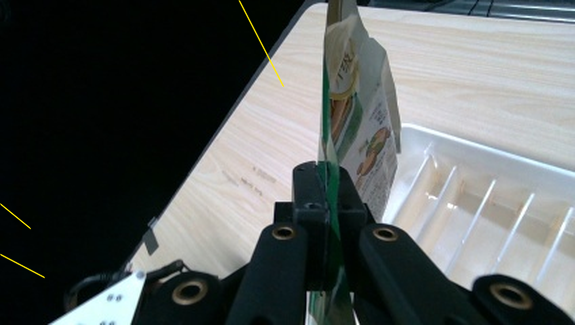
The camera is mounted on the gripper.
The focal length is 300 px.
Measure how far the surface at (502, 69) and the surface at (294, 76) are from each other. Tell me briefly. It's about 27.5 cm.
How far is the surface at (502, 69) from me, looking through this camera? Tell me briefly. It's roughly 32.1 cm from the lens.
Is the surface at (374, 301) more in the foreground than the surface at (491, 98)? Yes.
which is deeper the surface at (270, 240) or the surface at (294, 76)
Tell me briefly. Looks like the surface at (294, 76).
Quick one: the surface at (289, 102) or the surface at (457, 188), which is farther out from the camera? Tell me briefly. The surface at (289, 102) sits farther back.
